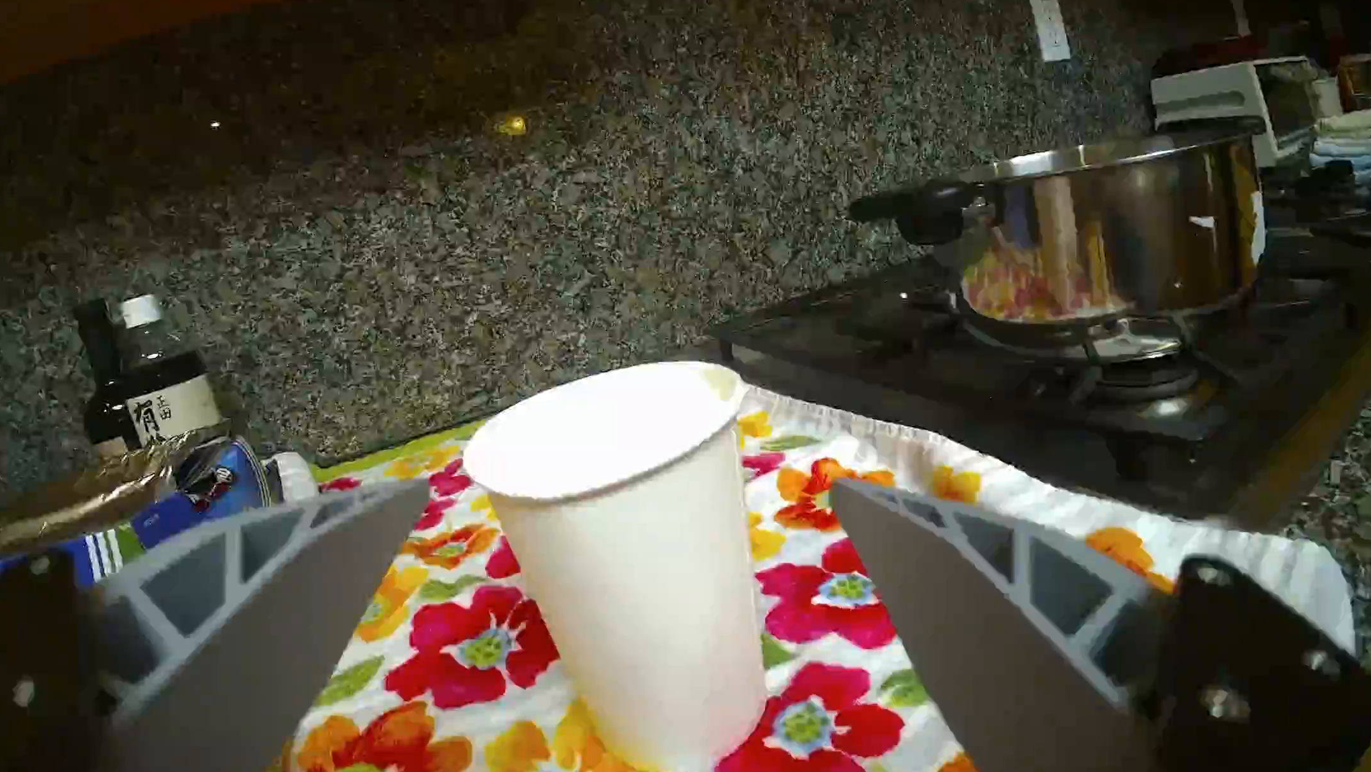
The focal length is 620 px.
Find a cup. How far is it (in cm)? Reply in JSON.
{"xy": [633, 568], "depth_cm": 14.9}
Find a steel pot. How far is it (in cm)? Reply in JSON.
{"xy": [1109, 235], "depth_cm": 27.7}
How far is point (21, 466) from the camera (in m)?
0.506
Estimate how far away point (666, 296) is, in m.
0.702
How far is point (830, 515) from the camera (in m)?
0.291
